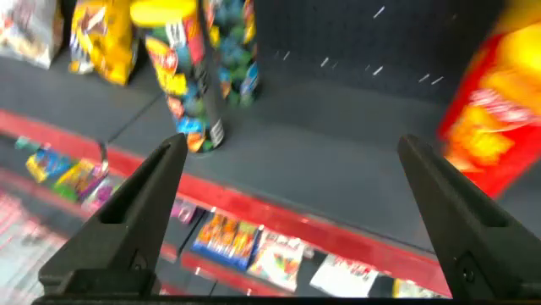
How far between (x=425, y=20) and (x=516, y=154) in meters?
0.295

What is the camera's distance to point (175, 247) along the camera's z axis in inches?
30.27

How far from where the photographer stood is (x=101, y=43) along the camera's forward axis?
542 mm

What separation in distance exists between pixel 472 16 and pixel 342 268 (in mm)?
568

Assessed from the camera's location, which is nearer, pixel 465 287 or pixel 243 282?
pixel 465 287

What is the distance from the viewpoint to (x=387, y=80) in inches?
19.93

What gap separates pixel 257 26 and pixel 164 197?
1.659 feet

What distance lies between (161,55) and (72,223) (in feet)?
4.113

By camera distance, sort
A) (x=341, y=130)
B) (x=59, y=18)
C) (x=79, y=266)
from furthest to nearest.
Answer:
(x=59, y=18) > (x=341, y=130) > (x=79, y=266)

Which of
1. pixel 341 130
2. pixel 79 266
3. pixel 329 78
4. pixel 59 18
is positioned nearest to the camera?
pixel 79 266

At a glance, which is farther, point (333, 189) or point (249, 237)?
point (249, 237)

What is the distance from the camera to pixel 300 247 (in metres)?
0.719

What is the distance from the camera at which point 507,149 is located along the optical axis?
0.221m

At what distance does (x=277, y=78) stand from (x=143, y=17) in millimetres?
314

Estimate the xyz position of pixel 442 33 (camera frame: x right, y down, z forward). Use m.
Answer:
(0.270, -0.185, 0.431)

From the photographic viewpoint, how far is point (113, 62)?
21.91 inches

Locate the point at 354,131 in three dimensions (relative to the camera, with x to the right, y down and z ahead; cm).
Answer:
(13.6, -3.3, 44.4)

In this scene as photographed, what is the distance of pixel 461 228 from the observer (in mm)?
79

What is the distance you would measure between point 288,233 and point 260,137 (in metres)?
0.154

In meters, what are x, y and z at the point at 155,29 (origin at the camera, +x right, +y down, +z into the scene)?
(-0.112, -0.122, 0.274)

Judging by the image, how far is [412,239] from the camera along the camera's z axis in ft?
1.040

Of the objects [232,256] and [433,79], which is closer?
[433,79]

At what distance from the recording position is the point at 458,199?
8.3 centimetres
